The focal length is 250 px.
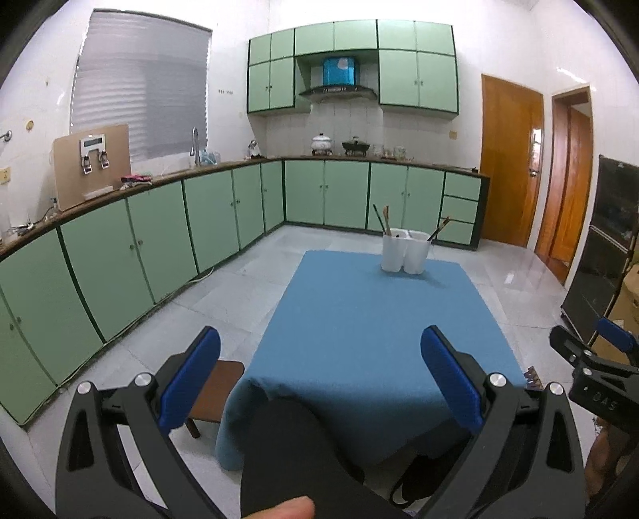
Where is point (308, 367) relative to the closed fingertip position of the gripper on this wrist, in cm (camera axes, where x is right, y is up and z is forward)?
(-2.3, -16.5, 30.5)

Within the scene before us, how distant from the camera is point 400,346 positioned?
479mm

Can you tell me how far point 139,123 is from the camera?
1298 millimetres

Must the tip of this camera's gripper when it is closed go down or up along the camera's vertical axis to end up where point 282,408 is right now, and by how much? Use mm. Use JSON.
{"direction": "down", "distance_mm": 212}

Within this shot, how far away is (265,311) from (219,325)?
0.283 metres

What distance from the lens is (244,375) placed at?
423mm

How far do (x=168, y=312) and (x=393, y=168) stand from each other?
7.235 feet

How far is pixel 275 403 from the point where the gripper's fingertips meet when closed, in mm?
328

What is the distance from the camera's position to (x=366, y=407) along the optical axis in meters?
0.377

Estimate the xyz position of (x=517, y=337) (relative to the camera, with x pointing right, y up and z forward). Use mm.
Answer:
(1187, -452, 1077)

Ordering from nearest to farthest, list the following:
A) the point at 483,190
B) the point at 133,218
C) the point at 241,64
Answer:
the point at 133,218, the point at 483,190, the point at 241,64

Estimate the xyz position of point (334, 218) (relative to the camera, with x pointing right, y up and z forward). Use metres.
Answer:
(0.141, 0.469, 2.588)

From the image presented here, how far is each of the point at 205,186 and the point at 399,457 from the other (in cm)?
180.4

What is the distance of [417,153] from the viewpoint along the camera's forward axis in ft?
8.030

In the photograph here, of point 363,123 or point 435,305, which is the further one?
point 363,123

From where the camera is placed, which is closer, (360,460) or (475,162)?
(360,460)

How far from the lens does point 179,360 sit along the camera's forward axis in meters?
0.080

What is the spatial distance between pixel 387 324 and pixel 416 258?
28.0cm

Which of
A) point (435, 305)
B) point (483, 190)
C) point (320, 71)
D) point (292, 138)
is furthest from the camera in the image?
point (292, 138)

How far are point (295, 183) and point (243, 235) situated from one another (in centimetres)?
87.8

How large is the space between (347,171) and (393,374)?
2204mm

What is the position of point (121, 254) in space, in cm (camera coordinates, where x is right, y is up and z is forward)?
(-108.3, 4.4, 100.6)

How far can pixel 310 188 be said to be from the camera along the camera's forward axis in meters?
2.528

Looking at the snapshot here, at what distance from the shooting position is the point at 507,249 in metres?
2.279

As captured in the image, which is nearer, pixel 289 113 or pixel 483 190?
pixel 483 190

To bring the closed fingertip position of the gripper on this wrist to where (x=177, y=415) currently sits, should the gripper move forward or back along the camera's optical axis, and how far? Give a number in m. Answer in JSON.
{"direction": "back", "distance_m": 0.065}

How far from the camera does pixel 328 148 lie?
8.205ft
